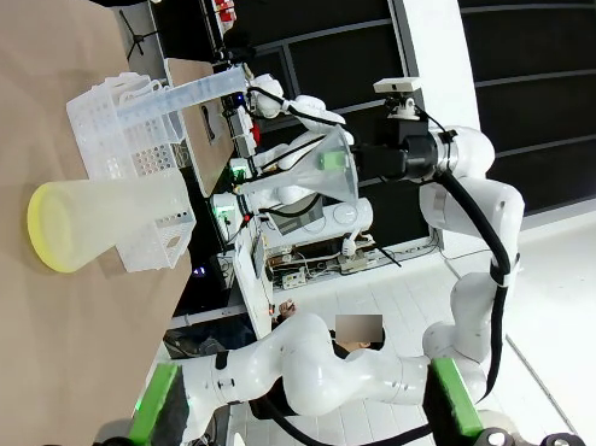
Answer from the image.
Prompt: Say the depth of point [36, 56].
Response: Approx. 0.463 m

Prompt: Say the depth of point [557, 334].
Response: Approx. 3.125 m

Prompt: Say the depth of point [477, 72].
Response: Approx. 4.254 m

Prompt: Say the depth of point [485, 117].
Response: Approx. 4.427 m

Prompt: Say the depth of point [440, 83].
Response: Approx. 4.283 m

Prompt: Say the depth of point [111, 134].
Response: Approx. 0.543 m

